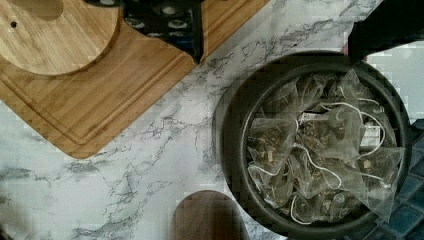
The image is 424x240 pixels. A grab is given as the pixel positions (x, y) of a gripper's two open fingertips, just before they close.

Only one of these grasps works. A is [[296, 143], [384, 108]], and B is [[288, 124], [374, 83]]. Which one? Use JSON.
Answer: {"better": "A", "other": "slips"}

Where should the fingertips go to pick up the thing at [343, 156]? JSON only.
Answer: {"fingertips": [[302, 143], [381, 120]]}

